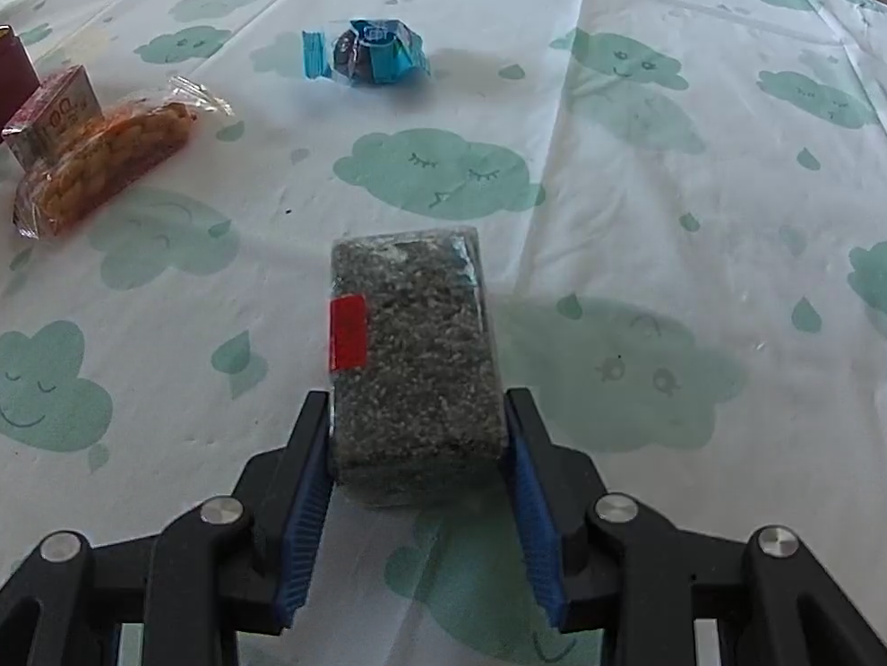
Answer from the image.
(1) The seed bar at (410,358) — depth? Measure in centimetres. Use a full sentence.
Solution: Along the camera's viewing axis, the seed bar at (410,358) is 11.0 centimetres out.
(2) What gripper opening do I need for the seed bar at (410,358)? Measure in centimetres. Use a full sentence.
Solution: The estimated width of the seed bar at (410,358) is 3.4 centimetres.
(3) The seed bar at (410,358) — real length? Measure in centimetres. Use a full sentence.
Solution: A ruler laid along the seed bar at (410,358) would read about 6.1 centimetres.
